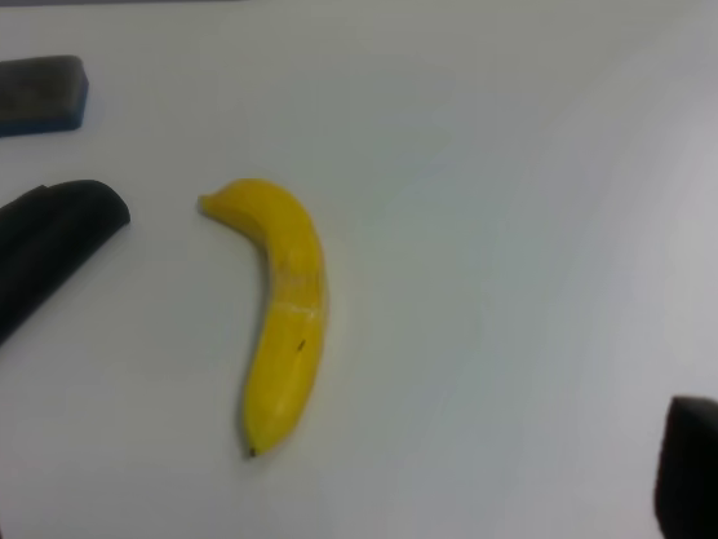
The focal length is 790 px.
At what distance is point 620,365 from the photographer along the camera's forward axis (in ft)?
1.34

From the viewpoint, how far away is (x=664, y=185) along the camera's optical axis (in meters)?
0.48

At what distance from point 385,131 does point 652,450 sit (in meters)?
0.26

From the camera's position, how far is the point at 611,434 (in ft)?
1.27

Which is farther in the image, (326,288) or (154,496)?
(326,288)

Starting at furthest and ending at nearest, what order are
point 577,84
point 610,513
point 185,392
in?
point 577,84
point 185,392
point 610,513

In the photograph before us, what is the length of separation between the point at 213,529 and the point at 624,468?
0.20 meters

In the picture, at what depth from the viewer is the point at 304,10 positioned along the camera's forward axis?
1.981 feet

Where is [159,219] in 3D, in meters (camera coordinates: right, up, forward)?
(-0.121, 0.030, 0.489)

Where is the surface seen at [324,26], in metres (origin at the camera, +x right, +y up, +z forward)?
(-0.025, 0.177, 0.590)

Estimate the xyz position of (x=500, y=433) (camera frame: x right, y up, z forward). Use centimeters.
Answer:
(7.0, -8.2, 39.0)

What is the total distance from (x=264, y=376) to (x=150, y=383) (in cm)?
7.0

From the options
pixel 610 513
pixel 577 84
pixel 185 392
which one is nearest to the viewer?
pixel 610 513

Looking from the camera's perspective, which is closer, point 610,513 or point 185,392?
point 610,513

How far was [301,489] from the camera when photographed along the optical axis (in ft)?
1.25

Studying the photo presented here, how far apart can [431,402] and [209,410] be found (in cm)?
11.4

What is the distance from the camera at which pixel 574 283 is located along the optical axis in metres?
0.44

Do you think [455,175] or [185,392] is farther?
[455,175]

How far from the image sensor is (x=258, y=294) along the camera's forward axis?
45.0 centimetres

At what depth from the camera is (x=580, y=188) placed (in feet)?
1.58

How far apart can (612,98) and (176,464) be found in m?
0.36

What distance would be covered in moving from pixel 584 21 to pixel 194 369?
373 mm

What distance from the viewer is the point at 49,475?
0.39 meters
